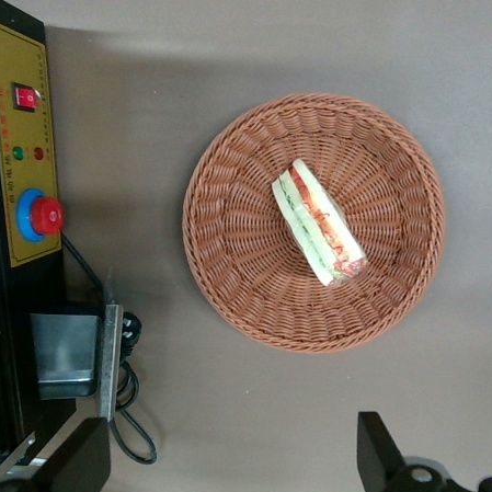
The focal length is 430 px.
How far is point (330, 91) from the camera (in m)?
0.494
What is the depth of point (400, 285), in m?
0.514
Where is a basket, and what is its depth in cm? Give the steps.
Position in the image: (231, 252)
Endpoints: (182, 223), (444, 223)
Span in the image = 444 - 182 = 262 px
Physical span ~ 29.3 cm
Depth = focal length * physical span / span in the image = 430 * 29.3 / 262 = 48.1 cm
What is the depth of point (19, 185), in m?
0.436
